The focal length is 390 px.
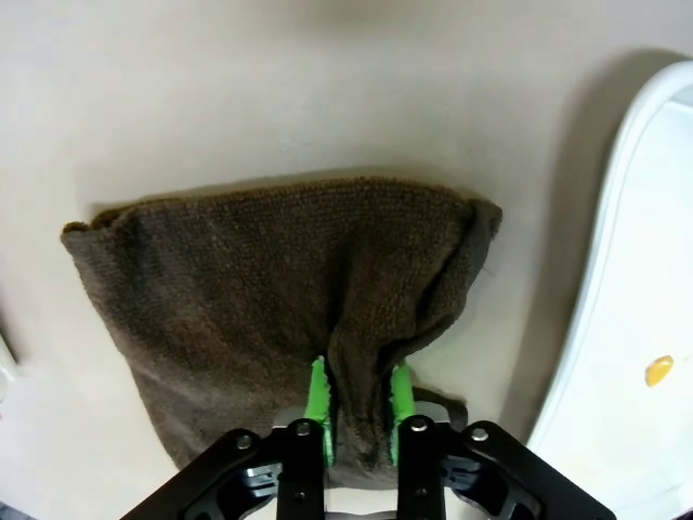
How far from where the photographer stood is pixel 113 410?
0.19m

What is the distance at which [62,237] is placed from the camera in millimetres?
122

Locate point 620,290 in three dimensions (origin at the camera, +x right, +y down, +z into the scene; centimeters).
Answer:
(11.6, 1.0, 13.8)

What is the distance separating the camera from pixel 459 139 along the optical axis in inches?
4.63

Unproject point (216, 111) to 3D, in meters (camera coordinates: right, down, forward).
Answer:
(-0.042, -0.050, 0.115)

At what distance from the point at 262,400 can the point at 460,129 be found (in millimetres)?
125

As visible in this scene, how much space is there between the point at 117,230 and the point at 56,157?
0.05 meters

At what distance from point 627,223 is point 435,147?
8.2cm

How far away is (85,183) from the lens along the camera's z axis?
126 mm

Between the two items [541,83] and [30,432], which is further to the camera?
[30,432]

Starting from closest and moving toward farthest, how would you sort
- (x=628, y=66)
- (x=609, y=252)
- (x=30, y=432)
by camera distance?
1. (x=628, y=66)
2. (x=609, y=252)
3. (x=30, y=432)

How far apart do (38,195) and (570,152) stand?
20.6 centimetres

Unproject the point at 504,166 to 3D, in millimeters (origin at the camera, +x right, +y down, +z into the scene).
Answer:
(52, -33, 121)

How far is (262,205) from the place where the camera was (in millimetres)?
120

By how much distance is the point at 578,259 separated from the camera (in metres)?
0.14

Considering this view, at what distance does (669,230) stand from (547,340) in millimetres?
74

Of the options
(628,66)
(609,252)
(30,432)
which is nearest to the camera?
(628,66)

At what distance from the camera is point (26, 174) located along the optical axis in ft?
0.40

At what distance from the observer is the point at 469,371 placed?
6.36 inches

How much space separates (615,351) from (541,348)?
4.3 centimetres

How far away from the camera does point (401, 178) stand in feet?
0.41

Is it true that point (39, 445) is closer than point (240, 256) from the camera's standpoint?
No
